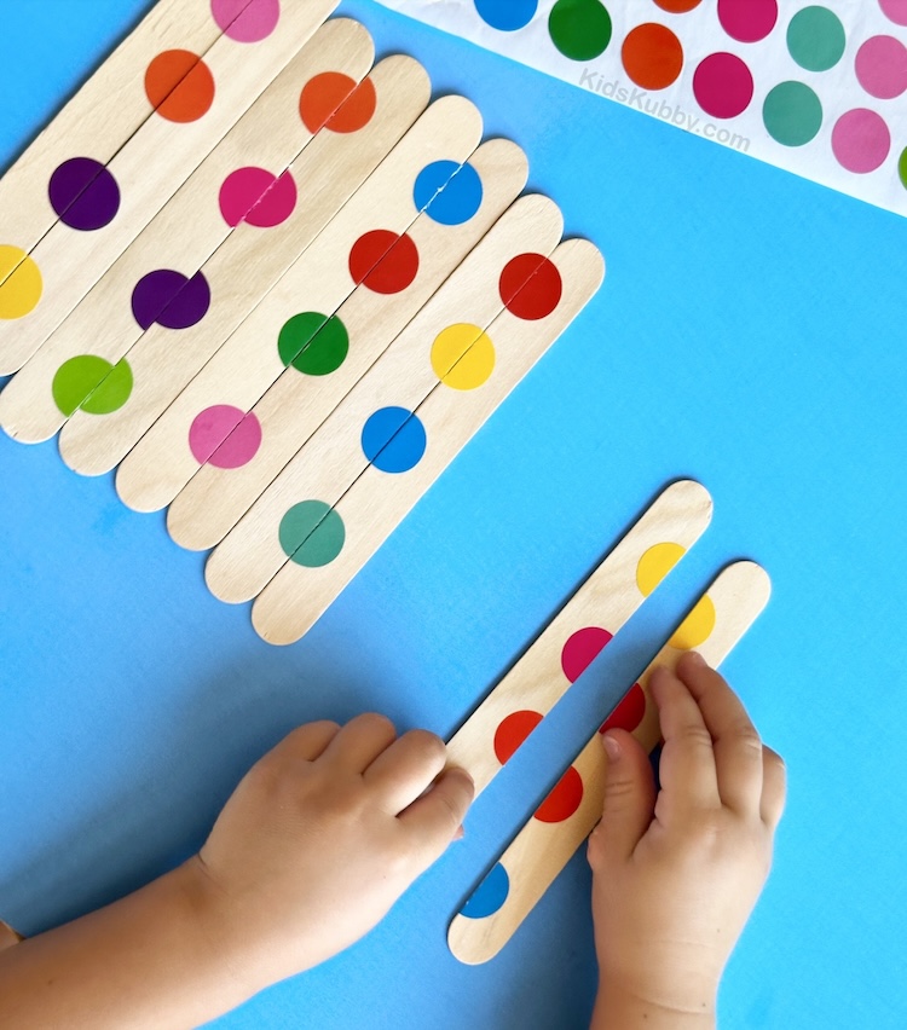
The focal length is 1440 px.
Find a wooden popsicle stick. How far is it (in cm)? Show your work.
Pixel: (294, 299)
Edge pixels: (127, 502), (468, 103)
Size in pixels = √((468 − 127)² + (502 − 103)²) = 525 px
Real size ≈ 15.0 cm
Depth = focal length × real size ÷ size in pixels = 1440 × 15.0 ÷ 525 = 41.1 cm
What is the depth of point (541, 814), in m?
0.433
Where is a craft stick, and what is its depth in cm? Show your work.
Pixel: (256, 261)
Edge pixels: (79, 468), (420, 65)
Size in pixels = √((420 − 79)² + (468 − 65)²) = 528 px
Real size ≈ 14.9 cm
Depth = focal length × real size ÷ size in pixels = 1440 × 14.9 ÷ 528 = 40.6 cm
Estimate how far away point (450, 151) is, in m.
0.414
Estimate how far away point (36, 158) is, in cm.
39.4
